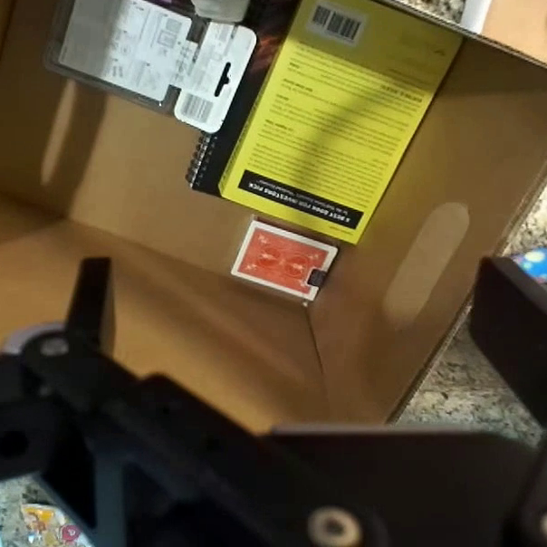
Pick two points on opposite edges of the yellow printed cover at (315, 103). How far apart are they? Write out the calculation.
Actual span ~ 13.9 cm
Endpoints: (266, 81), (407, 145)
Apparent span = sqrt((407 - 266)**2 + (145 - 81)**2) = 155 px
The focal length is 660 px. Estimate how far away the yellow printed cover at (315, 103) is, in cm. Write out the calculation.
Distance = focal length * actual span / apparent span = 660 * 13.9 / 155 = 59.2 cm
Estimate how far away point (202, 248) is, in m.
0.68
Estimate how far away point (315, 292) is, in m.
0.68
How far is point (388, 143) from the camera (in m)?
0.59
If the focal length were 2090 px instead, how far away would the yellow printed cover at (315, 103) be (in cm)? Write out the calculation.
Distance = focal length * actual span / apparent span = 2090 * 13.9 / 155 = 187.4 cm
